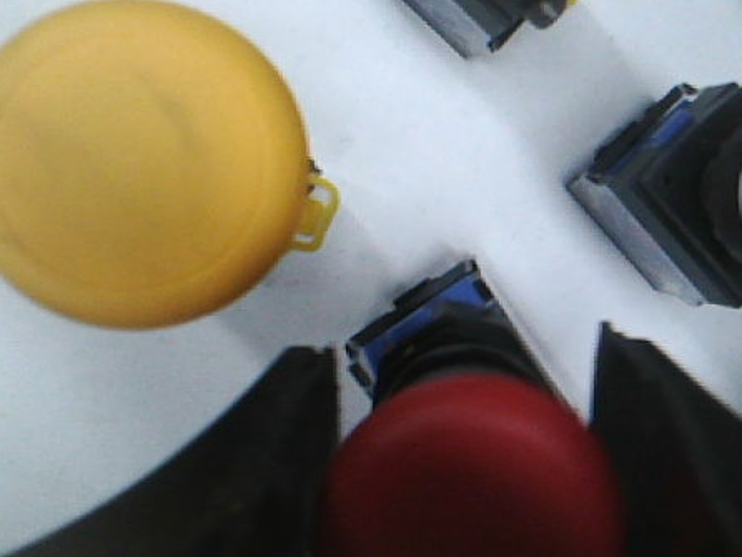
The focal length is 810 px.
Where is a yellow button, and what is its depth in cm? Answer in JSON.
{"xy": [135, 182], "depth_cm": 9.2}
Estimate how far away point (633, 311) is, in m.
0.185
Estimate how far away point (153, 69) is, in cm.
9.2
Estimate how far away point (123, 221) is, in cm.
9.2
